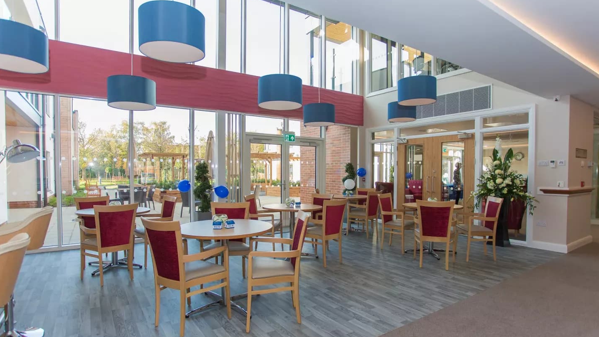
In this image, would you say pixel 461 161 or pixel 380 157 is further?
pixel 380 157

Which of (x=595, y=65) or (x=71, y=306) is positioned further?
(x=595, y=65)

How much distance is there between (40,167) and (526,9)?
732 centimetres

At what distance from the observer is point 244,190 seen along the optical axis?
24.6ft

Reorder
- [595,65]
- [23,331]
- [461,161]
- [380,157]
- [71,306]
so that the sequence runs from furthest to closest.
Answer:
[380,157]
[461,161]
[595,65]
[71,306]
[23,331]

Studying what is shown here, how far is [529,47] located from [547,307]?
9.17 ft

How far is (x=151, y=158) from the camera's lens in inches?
255

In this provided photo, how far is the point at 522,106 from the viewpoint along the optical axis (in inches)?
242

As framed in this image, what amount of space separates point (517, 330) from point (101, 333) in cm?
369

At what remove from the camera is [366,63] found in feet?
30.6

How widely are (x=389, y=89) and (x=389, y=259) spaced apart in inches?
198

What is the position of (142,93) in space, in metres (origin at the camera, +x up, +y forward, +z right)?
(1.04, 4.42, -2.16)

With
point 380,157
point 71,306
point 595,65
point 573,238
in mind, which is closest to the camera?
point 71,306

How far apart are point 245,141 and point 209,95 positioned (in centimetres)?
135

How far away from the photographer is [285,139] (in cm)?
803

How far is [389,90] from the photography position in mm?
8575

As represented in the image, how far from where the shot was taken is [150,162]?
255 inches

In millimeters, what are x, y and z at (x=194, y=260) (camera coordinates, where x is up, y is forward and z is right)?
(-781, 2740, -895)

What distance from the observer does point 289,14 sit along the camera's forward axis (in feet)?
26.8

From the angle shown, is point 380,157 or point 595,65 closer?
point 595,65

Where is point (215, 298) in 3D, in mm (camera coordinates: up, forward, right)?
(-1442, 3578, -937)

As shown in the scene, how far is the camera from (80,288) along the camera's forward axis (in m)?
3.85

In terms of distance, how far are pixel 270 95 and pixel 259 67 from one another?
3.56 metres
